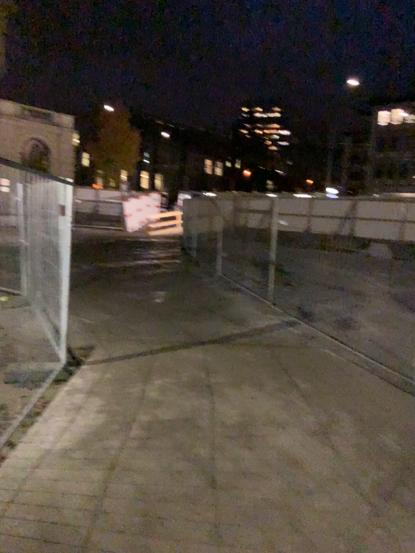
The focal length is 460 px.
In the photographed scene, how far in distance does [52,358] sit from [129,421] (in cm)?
113

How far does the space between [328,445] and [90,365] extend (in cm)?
255

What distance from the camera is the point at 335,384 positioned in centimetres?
466

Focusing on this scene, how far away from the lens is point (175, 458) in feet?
9.31

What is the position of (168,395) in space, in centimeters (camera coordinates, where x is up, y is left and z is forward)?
(-108, 33, 398)

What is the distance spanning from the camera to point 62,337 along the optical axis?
4.10 meters

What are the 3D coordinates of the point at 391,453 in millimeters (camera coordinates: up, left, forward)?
(-1214, -1222, 3053)

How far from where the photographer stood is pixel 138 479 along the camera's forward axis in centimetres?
256

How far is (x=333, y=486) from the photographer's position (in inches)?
103

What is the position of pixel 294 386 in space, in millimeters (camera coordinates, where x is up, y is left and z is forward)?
(-1133, -851, 4492)

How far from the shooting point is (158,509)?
90.1 inches

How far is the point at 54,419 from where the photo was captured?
3.28m

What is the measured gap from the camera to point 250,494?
2486 mm

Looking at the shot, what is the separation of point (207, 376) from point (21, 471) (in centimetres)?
236

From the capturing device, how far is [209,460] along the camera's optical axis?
2.84m
